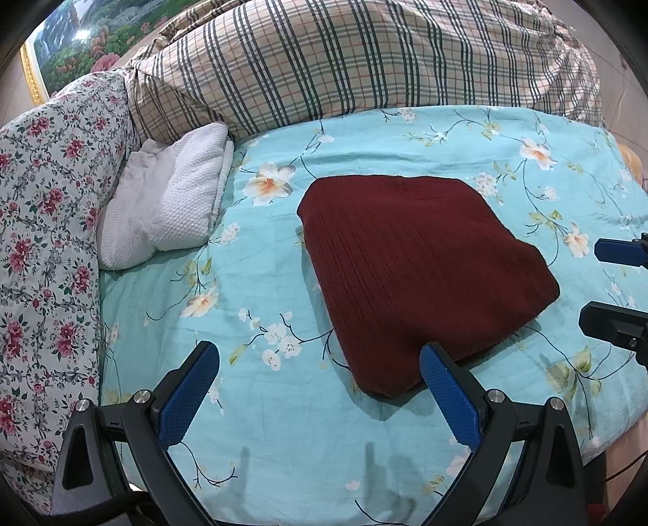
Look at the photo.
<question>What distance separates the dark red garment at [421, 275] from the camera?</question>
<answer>It's roughly 21.4 cm from the lens.</answer>
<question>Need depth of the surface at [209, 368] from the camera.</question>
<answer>It's 10.2 cm away.</answer>
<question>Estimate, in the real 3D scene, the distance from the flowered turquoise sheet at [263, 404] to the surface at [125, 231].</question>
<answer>Best guess: 41.3 cm.</answer>
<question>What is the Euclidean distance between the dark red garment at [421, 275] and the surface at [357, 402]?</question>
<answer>Approximately 13.4 cm.</answer>
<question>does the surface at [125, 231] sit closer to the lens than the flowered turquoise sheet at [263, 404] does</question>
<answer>No.</answer>
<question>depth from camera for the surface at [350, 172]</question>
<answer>Depth: 42.7 cm.</answer>
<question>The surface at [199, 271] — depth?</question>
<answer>That's 37.0 cm.</answer>
